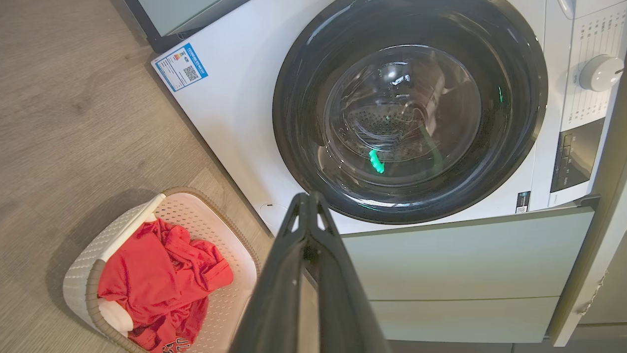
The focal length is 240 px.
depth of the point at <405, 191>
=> From the viewpoint of this photo, the point at <405, 191> is 54.6 centimeters away.
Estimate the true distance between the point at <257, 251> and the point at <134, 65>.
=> The estimated distance from the point at <134, 65> to the point at <257, 251> is 57.9 centimeters.
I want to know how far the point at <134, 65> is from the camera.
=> The range from the camera to the point at <134, 65> is 50.6 centimeters.
